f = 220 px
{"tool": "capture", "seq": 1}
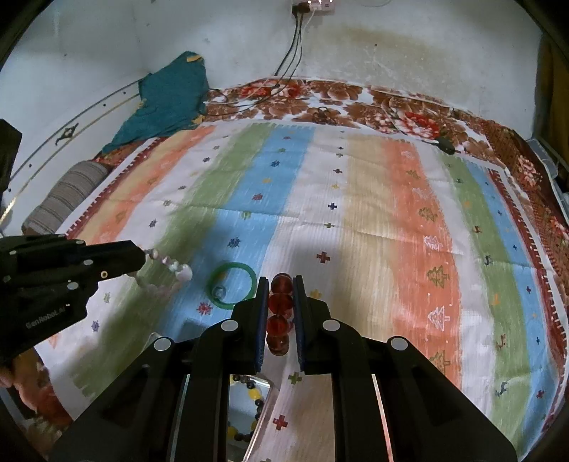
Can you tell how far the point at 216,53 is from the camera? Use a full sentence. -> Seen from the camera, the point at 216,53 lies at a depth of 74.3 cm.
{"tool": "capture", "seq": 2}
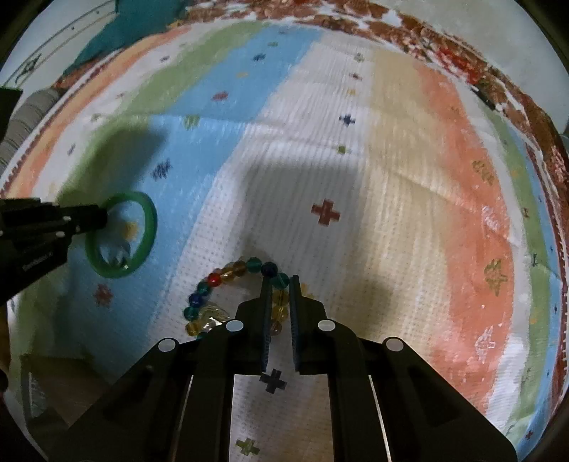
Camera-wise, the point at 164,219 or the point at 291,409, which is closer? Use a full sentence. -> From the camera's viewpoint, the closer of the point at 164,219 and the point at 291,409 is the point at 291,409.
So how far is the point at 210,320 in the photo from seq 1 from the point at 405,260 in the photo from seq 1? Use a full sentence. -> The Euclidean distance from the point at 210,320 in the photo from seq 1 to the point at 405,260 in the photo from seq 1 measures 29.6 cm.
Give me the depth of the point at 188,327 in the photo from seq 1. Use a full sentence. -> The distance between the lens and the point at 188,327 in the photo from seq 1 is 25.6 cm.
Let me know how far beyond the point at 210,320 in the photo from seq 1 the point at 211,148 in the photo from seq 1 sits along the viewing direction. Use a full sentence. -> From the camera, the point at 211,148 in the photo from seq 1 is more distant than the point at 210,320 in the photo from seq 1 by 29.8 cm.
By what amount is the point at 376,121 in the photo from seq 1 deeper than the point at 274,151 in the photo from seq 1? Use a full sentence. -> The offset in depth of the point at 376,121 in the photo from seq 1 relative to the point at 274,151 in the photo from seq 1 is 9.7 cm.
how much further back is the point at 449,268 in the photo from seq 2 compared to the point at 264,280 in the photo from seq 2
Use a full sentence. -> Depth-wise, the point at 449,268 in the photo from seq 2 exceeds the point at 264,280 in the photo from seq 2 by 2.3 cm.
